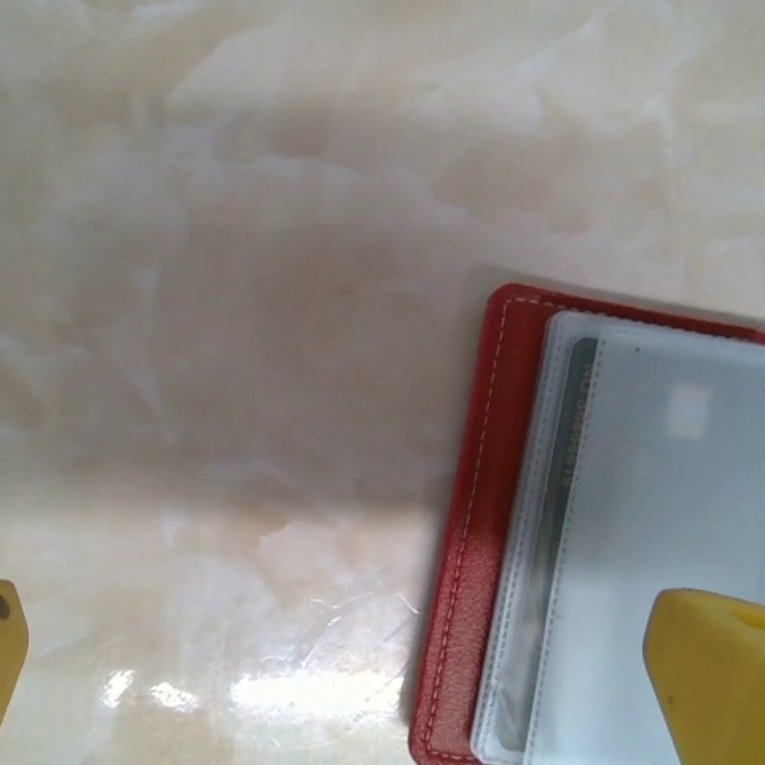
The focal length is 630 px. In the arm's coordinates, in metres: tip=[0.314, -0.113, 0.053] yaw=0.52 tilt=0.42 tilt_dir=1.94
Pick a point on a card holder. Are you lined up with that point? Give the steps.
Card holder: at (660, 542)
Going straight down, the gripper lands at: (322, 537)
Error right in the picture ≈ 0.076 m
Error up in the picture ≈ -0.002 m
Picture right, in the arm's axes = (cos(yaw), sin(yaw)) = (cos(0.52), sin(0.52)) = (0.868, 0.497)
Picture up, in the arm's axes = (-sin(yaw), cos(yaw)) = (-0.497, 0.868)
Move = error right × picture right + error up × picture up = 0.076 × (0.868, 0.497) + (-0.002) × (-0.497, 0.868) = (0.067, 0.036) m
Goal = tip + move = (0.314, -0.113) + (0.067, 0.036) = (0.381, -0.077) m
Distance to move = √(0.067² + 0.036²) = 0.076 m
Lined up (within 0.02 m)? 0.076 ≥ 0.02, so no
